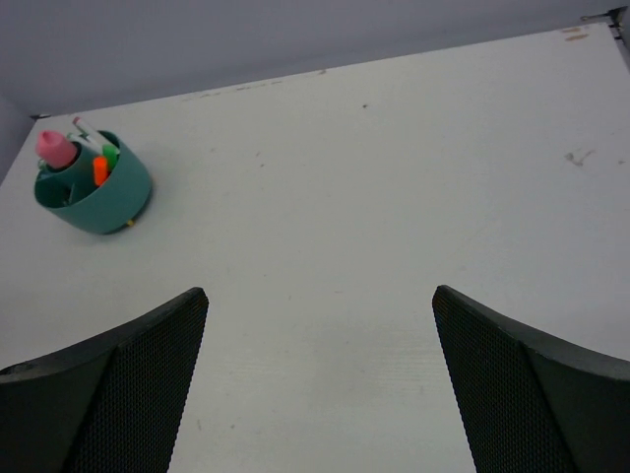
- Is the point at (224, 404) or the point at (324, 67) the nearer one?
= point at (224, 404)
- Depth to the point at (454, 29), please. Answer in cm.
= 65.2
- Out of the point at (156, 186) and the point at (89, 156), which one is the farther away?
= point at (156, 186)
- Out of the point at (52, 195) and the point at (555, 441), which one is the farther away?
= point at (52, 195)
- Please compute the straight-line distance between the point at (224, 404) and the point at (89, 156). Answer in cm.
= 40.0
